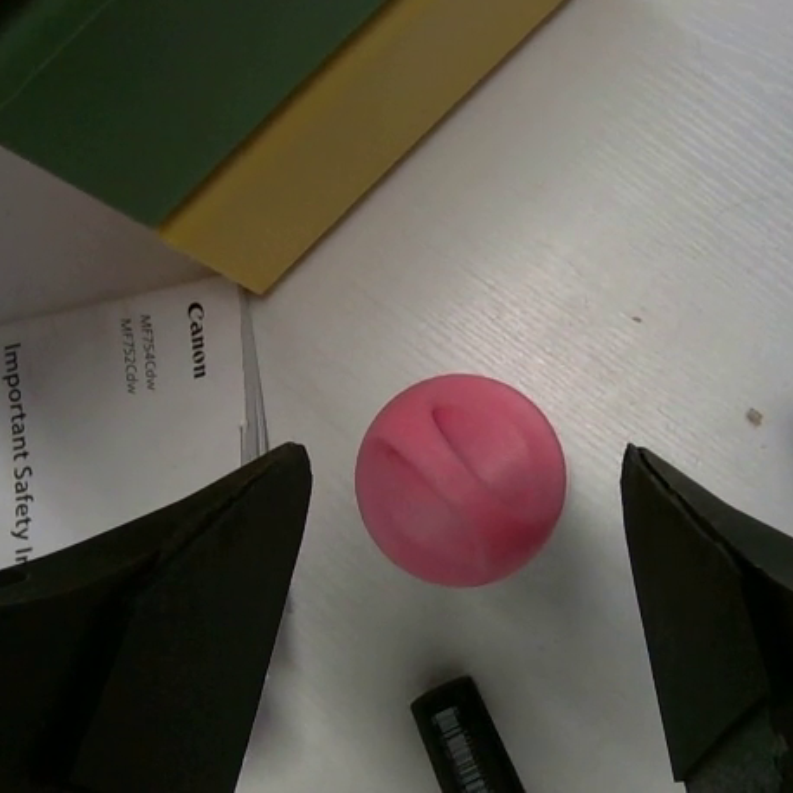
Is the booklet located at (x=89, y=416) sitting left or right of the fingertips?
left
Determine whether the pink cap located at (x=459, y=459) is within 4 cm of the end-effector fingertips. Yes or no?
Yes
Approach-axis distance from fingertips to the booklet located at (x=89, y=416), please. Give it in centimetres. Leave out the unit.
7.2
